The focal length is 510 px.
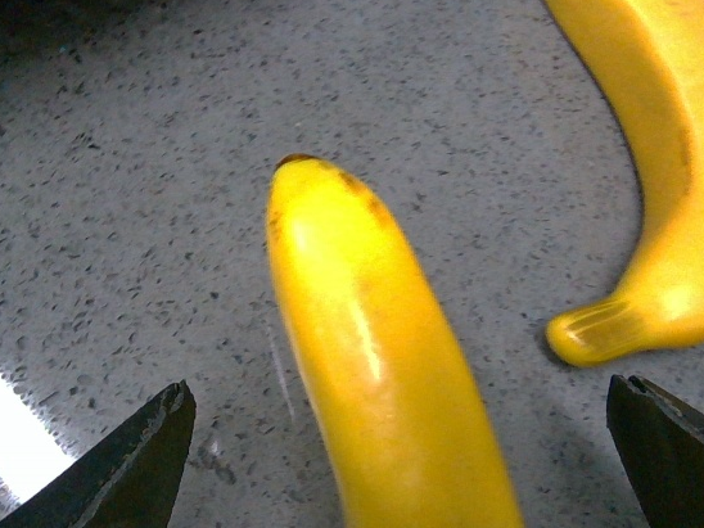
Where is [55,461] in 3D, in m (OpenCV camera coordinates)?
(-0.070, 0.047, 0.118)

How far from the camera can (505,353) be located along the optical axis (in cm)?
15.3

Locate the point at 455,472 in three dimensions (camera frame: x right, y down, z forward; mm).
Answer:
(20, 40, 98)

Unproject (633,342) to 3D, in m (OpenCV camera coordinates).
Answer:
(0.078, 0.022, 0.142)

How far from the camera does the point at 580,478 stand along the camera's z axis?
0.143m

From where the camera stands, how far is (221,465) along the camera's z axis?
126 millimetres

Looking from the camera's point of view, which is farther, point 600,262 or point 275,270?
point 600,262

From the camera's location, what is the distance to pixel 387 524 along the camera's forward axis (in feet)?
0.311

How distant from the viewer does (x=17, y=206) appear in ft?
0.462

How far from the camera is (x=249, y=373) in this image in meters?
0.137

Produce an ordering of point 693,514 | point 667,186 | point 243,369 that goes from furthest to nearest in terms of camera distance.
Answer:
point 667,186 > point 243,369 > point 693,514

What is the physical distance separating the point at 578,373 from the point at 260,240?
0.343 ft

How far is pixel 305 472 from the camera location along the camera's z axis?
0.426 ft

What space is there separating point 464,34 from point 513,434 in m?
0.152

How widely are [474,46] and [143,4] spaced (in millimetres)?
123

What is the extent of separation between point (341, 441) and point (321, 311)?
0.090ft

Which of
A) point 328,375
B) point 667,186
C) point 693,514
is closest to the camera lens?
point 693,514

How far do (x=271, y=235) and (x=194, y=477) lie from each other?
0.063 meters

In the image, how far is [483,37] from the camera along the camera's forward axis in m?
0.206

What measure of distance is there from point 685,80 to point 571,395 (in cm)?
11.1

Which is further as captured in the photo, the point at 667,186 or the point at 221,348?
the point at 667,186

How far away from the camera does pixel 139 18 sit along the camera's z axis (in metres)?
0.175

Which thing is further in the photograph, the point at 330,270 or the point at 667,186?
the point at 667,186
